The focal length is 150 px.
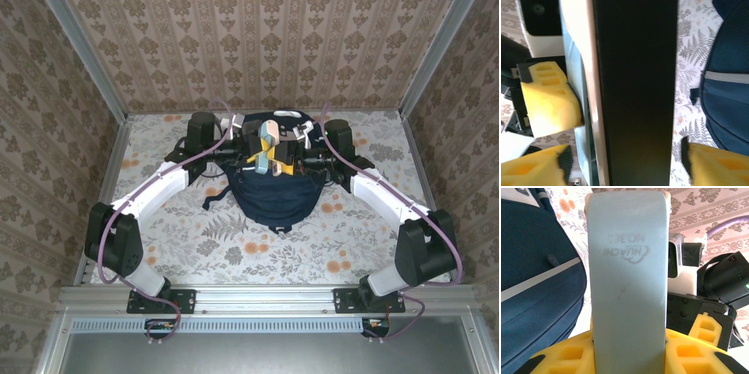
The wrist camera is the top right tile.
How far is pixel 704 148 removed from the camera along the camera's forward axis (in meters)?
0.080

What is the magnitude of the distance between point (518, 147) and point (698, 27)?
503 mm

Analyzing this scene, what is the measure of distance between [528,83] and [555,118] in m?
0.028

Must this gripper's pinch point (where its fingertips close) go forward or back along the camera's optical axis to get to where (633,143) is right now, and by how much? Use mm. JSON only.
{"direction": "back", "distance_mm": 34}

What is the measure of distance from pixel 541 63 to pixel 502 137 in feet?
0.787

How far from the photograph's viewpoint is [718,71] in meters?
0.184

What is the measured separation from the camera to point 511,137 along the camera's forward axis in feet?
0.883

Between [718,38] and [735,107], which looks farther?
[718,38]

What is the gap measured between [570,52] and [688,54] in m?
0.414

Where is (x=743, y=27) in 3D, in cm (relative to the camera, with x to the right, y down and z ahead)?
(13.0, -7.2, 16.5)

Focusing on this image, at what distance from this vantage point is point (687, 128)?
1.268 ft

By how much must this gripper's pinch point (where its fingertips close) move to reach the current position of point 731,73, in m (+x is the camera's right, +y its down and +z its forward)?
(0.117, -0.057, 0.075)

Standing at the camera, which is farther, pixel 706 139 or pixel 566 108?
pixel 706 139

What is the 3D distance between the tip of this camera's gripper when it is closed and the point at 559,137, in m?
0.766

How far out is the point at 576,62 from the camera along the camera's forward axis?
0.065m

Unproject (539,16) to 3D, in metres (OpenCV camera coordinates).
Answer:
(-0.071, -0.063, 0.123)

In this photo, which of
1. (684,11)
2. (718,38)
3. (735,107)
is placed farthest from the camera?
(684,11)

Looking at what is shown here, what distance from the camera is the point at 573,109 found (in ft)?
0.250

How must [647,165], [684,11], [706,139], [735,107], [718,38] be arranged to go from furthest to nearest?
[684,11], [706,139], [718,38], [735,107], [647,165]

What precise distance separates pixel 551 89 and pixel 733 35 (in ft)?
0.657

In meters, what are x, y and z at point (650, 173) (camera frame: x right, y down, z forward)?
(0.012, 0.038, 0.071)

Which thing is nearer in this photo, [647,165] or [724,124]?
[647,165]

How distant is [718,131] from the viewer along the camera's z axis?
185 mm

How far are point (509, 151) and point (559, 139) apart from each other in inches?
18.87

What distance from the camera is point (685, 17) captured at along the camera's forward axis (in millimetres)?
457

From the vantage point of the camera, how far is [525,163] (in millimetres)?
70

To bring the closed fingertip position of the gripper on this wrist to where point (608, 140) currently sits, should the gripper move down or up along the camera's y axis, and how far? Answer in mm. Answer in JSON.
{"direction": "up", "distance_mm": 18}
